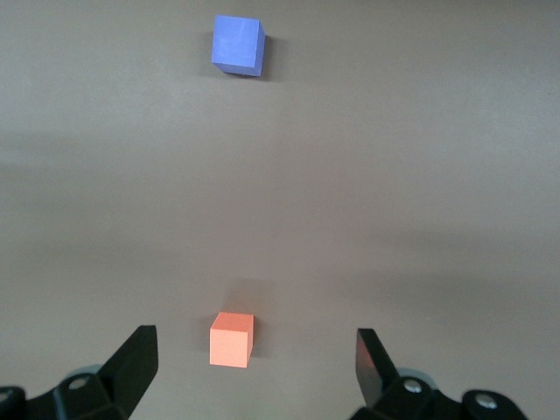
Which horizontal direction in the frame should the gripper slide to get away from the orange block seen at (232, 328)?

right

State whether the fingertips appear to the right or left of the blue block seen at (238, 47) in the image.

right

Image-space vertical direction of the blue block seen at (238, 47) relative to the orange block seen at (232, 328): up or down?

up

